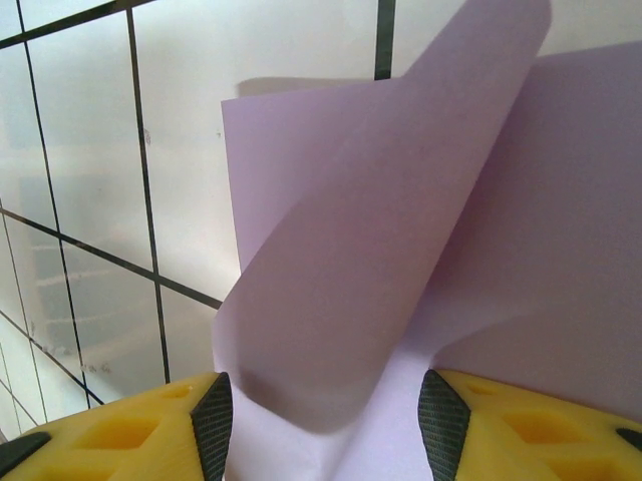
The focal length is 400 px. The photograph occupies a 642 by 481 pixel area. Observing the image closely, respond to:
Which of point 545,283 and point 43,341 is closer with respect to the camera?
point 545,283

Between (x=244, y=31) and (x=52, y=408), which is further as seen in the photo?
(x=52, y=408)

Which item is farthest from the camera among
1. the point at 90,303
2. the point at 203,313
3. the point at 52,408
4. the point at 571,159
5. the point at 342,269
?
the point at 52,408

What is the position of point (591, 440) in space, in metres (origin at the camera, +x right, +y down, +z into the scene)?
(0.042, 0.030, 0.060)

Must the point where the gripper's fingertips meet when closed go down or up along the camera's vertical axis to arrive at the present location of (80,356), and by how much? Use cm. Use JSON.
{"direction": "down", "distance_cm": 3.4}

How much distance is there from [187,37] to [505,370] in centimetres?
12.4

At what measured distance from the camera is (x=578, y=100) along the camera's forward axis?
64 millimetres

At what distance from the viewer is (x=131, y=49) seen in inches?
5.42

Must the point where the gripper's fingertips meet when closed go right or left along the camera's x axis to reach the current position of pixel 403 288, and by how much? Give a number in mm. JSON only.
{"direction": "right", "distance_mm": 17}

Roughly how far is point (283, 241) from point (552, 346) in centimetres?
6.7

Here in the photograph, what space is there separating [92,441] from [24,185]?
23.3 centimetres

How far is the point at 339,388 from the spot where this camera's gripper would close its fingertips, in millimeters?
15

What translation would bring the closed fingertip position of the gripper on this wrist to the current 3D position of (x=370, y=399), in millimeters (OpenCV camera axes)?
(11, 7, 12)

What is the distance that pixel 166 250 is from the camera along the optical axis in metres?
0.15

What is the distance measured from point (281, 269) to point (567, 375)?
69mm

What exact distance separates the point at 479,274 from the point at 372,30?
0.06 m

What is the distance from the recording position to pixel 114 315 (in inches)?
7.69

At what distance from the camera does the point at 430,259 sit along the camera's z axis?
8.5cm

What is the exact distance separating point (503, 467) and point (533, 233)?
40 mm

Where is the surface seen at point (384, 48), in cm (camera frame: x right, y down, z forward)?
(1.3, -4.1, 8.2)

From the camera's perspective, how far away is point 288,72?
0.323 ft

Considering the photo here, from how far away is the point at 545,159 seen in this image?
0.225ft

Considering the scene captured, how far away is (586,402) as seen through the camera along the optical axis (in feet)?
0.24

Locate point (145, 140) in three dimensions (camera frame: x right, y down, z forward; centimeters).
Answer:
(-6.4, -3.8, 14.4)

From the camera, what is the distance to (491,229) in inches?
3.02

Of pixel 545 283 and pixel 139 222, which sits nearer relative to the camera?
pixel 545 283

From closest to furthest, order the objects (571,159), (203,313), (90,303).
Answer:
1. (571,159)
2. (203,313)
3. (90,303)
